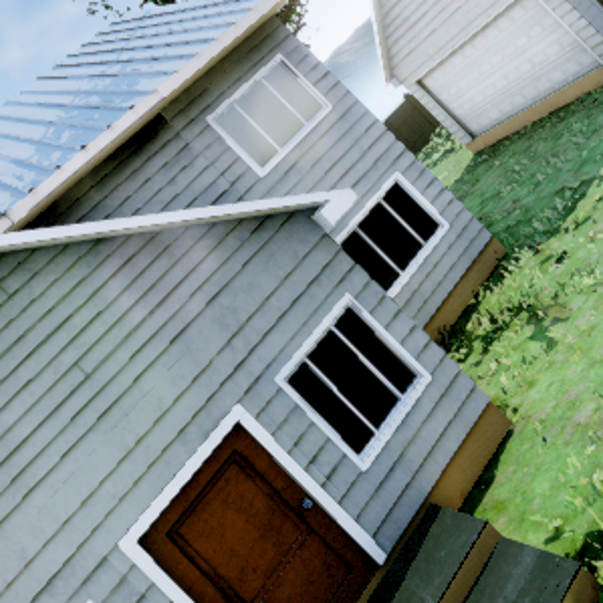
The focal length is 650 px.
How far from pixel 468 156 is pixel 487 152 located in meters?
1.41

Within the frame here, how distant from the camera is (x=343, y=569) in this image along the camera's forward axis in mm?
7400

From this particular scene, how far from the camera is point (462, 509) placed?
7.97 m

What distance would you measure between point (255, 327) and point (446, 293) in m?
5.40

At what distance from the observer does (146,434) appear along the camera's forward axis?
673cm

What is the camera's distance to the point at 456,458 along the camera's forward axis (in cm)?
799

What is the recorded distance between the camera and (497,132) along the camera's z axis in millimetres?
18731

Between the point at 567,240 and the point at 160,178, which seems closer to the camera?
the point at 160,178

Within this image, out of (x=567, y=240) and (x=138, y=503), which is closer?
(x=138, y=503)

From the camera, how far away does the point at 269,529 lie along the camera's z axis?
23.5 feet

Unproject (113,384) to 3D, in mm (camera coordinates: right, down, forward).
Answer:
(-1935, 795, 6676)

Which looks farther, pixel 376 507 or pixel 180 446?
pixel 376 507

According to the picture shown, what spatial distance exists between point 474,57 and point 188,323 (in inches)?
536

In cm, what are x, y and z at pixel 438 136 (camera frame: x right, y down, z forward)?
(579, -723, 2751)

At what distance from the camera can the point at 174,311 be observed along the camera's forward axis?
6.96 m

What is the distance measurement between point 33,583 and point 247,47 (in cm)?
859

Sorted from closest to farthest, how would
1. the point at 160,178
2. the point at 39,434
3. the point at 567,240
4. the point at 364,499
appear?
the point at 39,434 < the point at 364,499 < the point at 160,178 < the point at 567,240

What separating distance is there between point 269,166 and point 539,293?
4.65m

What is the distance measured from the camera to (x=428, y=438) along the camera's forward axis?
7.86 meters

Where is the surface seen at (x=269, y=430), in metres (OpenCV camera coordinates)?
(-0.38, 1.29, 7.19)

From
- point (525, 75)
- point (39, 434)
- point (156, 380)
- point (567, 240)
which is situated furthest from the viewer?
point (525, 75)

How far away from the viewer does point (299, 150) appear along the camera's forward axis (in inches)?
434

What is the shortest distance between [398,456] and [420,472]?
1.04ft
